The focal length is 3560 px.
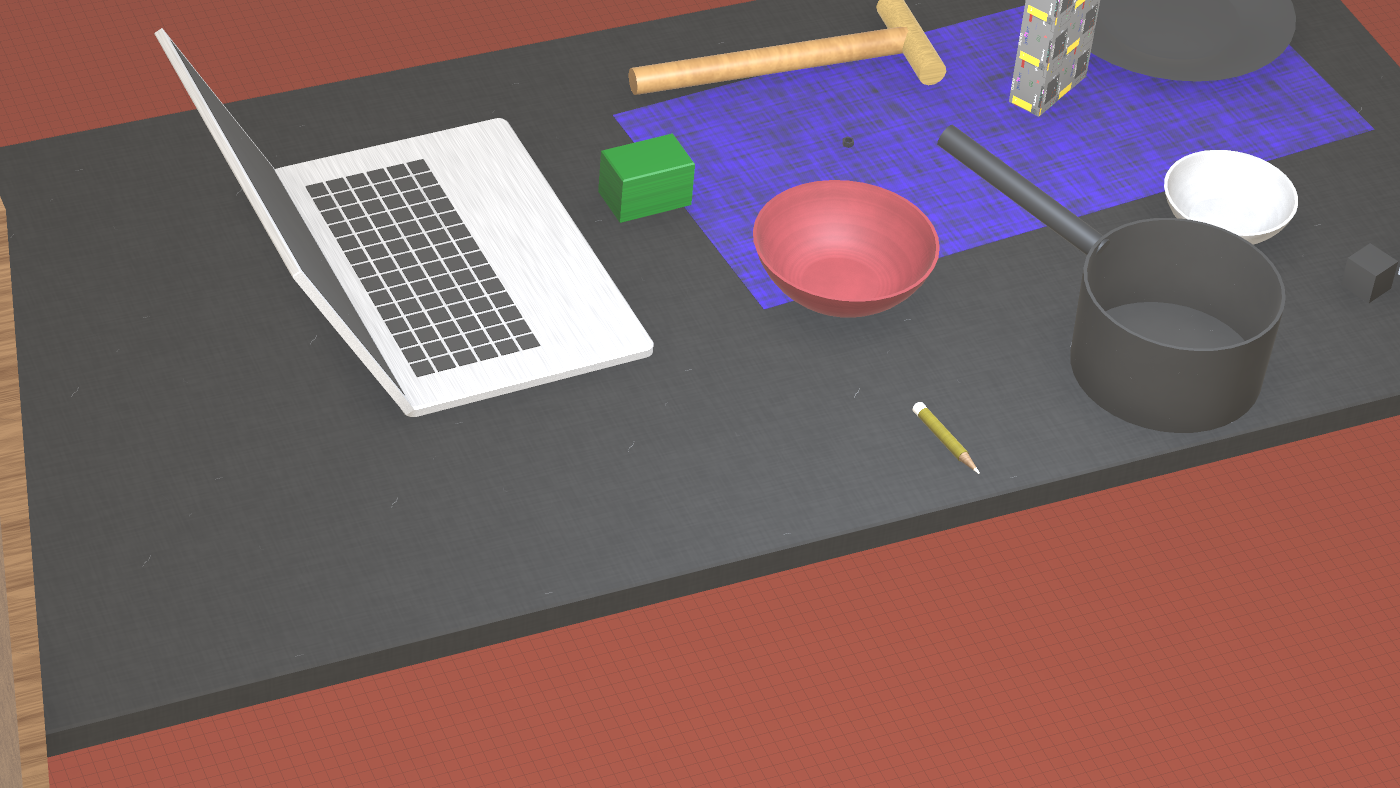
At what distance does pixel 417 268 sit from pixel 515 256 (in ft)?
0.284

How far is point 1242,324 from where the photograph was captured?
10.071 feet

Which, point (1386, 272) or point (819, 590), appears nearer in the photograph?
point (1386, 272)

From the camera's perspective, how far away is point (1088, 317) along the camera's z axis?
2.973 m

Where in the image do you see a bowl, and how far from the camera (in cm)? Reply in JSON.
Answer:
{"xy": [1231, 193], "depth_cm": 321.5}

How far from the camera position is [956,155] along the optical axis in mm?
3062

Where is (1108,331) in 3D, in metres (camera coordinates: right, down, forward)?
(0.338, -0.052, 2.950)

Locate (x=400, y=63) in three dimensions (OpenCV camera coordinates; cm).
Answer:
(-36.3, -40.0, 431.7)

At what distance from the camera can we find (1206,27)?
3.404m

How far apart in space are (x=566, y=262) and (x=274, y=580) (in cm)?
44.3

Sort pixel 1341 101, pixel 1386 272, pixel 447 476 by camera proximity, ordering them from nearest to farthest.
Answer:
pixel 447 476
pixel 1386 272
pixel 1341 101

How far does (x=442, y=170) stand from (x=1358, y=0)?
70.72 inches

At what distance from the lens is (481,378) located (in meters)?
2.954

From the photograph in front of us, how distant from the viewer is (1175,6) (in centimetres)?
342.5

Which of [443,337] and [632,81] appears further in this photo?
[632,81]

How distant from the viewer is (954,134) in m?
3.061

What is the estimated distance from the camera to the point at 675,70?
326.1 centimetres

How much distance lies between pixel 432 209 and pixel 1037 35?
57.8 centimetres

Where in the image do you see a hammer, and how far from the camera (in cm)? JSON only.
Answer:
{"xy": [802, 56], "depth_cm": 329.6}
